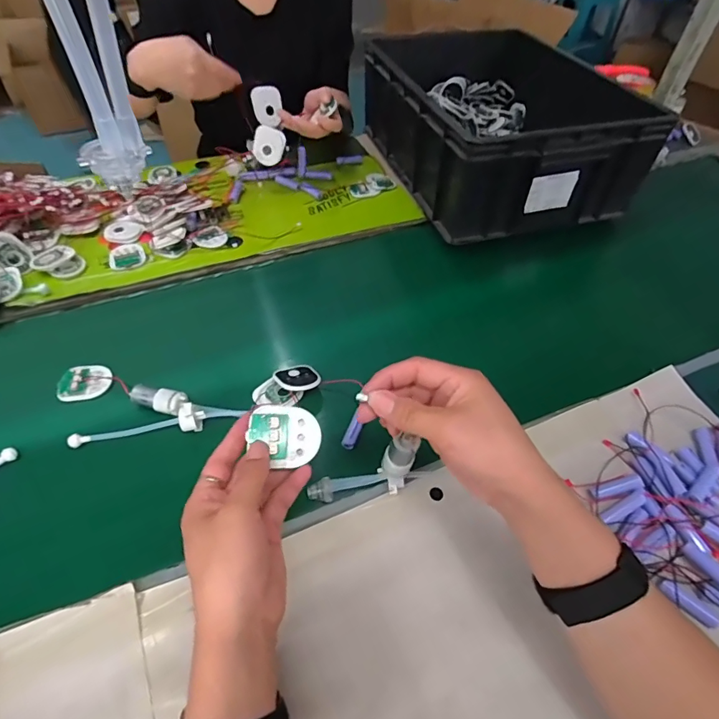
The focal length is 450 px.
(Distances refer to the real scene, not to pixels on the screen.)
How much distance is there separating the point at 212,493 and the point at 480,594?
0.837ft

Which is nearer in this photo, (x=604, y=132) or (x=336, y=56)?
(x=604, y=132)

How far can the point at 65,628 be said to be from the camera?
0.38m

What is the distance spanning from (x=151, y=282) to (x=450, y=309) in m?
0.50

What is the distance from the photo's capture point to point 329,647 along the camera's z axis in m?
0.38

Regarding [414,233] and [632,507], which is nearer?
[632,507]

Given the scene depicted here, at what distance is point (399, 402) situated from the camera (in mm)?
327

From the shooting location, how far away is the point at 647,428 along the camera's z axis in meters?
0.50

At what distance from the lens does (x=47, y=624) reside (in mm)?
376

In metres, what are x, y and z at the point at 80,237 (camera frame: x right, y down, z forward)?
(-0.446, -0.194, 0.719)

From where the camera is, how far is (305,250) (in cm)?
73.5

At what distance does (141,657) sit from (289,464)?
20.1 centimetres

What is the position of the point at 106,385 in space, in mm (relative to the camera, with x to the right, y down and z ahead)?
(-307, 32, 546)

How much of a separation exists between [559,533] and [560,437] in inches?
9.37

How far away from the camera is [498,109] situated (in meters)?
1.01

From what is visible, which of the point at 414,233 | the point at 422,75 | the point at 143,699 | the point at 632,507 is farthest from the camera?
the point at 422,75

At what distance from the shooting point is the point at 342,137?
886mm

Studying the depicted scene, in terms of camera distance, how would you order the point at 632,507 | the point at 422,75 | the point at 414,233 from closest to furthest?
the point at 632,507 → the point at 414,233 → the point at 422,75

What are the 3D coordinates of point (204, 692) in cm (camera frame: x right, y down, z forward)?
(-8.9, 19.2, 26.0)

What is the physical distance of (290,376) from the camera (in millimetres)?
539

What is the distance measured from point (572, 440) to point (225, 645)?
41.2cm

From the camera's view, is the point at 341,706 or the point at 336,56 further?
the point at 336,56

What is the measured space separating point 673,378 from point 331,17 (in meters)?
0.97
